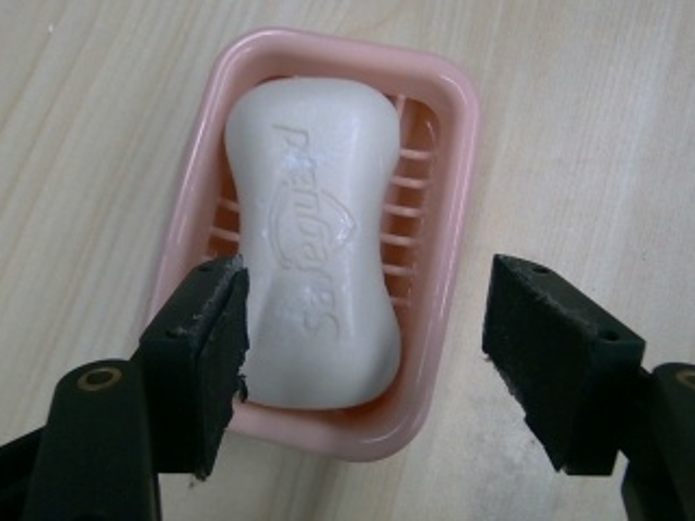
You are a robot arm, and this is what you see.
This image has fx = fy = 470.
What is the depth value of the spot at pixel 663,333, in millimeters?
165mm.
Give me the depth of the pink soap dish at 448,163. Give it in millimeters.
142mm.
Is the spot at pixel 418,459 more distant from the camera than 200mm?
No.
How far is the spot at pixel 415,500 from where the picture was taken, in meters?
0.157m.
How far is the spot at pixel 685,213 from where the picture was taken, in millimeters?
171mm.
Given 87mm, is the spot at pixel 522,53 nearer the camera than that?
No.
